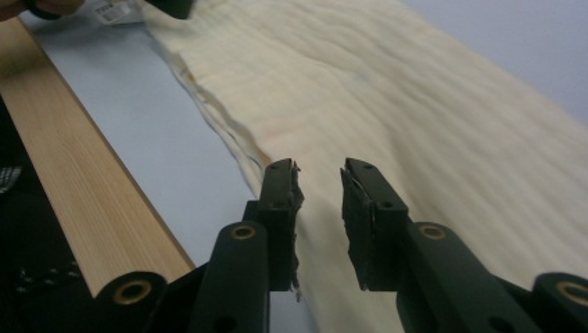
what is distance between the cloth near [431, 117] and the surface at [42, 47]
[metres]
Around 0.320 metres, point to point.

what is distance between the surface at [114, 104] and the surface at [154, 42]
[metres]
Around 0.066 metres, point to point.

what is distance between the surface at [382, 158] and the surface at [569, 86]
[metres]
Around 0.113 metres, point to point.

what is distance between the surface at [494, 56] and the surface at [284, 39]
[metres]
Around 0.138 metres, point to point.

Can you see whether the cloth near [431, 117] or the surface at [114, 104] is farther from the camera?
The surface at [114, 104] is more distant.

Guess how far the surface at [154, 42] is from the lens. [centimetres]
The camera is 24.1 centimetres from the surface at [154, 42].

